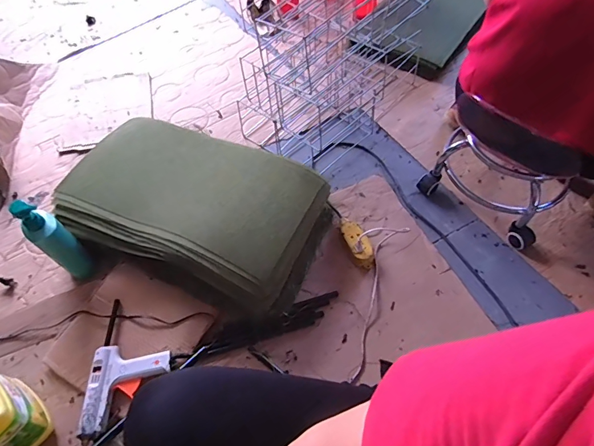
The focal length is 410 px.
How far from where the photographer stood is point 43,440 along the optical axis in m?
0.77

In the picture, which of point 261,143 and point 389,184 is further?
point 261,143

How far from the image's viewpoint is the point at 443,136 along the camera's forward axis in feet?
3.94

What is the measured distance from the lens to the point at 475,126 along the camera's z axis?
89.0 cm

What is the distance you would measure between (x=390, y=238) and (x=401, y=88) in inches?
21.92

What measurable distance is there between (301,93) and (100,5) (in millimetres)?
1038

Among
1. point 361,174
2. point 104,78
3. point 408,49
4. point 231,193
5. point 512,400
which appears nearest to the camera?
point 512,400

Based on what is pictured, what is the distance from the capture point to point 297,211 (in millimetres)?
911

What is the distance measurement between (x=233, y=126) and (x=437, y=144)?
61.0 centimetres

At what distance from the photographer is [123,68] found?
1.42 meters

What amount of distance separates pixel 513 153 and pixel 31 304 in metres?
1.13

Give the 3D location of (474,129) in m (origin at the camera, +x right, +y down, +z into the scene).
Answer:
(0.389, -0.204, 0.896)

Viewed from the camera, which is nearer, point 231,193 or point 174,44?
point 231,193

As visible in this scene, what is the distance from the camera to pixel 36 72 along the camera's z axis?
1.41 m

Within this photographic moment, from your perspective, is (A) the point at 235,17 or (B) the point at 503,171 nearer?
(B) the point at 503,171

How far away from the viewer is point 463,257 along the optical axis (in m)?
0.98

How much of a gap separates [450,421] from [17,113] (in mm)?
1505

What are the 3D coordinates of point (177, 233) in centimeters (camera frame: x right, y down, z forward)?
(-24.9, 2.2, 84.8)

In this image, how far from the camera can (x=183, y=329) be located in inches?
35.09

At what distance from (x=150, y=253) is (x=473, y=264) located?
0.73 m

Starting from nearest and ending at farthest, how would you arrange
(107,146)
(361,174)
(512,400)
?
(512,400)
(107,146)
(361,174)

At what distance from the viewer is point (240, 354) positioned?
872 mm

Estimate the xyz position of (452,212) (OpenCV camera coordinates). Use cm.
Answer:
(40.3, -2.7, 105.5)
